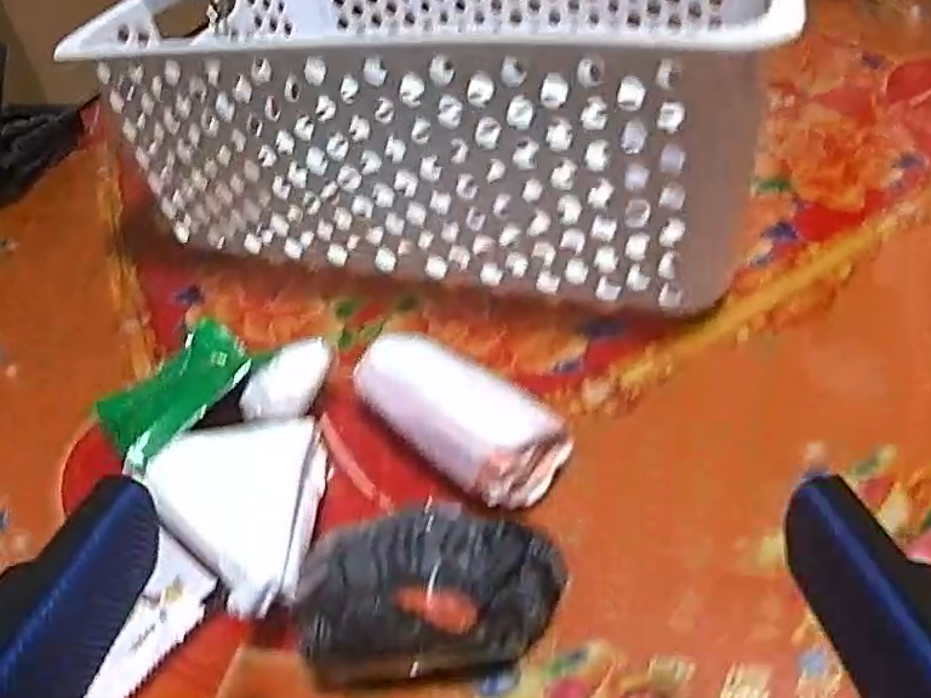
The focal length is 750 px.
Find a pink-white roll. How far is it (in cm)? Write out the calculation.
Location: (455, 419)
Endpoints: (425, 460), (494, 373)
Size in pixels = sqrt((494 - 425)**2 + (460 - 373)**2) = 111 px
Actual size ~ 3.6 cm
Distance from the camera = focal length * actual size / size in pixels = 750 * 3.6 / 111 = 24.3 cm
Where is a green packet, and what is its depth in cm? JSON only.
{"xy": [171, 396], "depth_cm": 25.0}
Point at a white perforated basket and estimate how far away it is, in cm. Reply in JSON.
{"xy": [432, 146], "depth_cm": 24.5}
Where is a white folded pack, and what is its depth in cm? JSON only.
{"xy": [244, 504], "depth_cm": 20.8}
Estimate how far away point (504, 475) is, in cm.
21.4
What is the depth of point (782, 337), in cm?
26.6
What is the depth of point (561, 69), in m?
0.210
